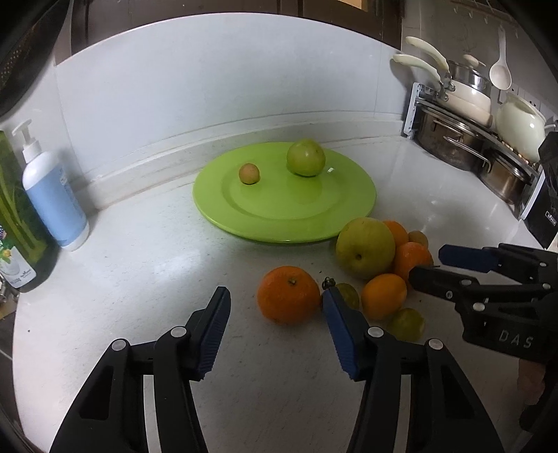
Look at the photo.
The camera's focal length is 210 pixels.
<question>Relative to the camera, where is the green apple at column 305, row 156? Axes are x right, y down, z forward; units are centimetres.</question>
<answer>(3.5, -9.8, 24.9)</answer>
